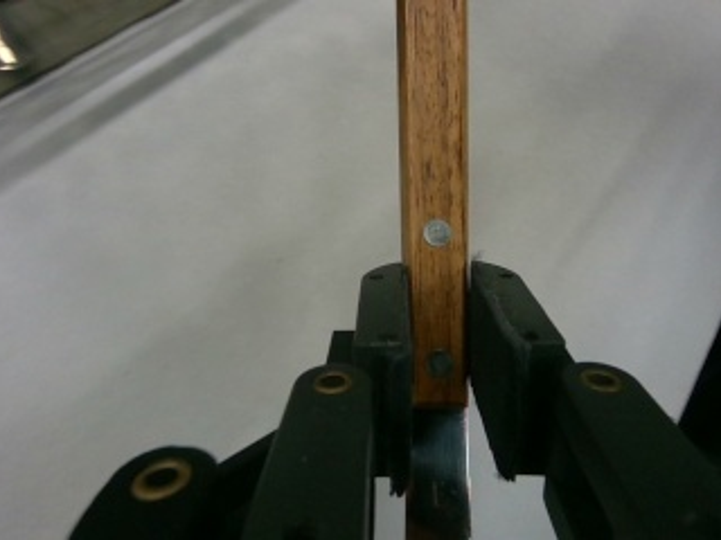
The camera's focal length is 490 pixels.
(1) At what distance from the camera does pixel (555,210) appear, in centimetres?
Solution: approx. 19.2 centimetres
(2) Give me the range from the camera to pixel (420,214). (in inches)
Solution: approx. 3.5 inches
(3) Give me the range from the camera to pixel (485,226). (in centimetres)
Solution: approx. 18.3 centimetres
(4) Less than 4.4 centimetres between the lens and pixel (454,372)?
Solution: no
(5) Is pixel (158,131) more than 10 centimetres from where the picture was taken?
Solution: yes
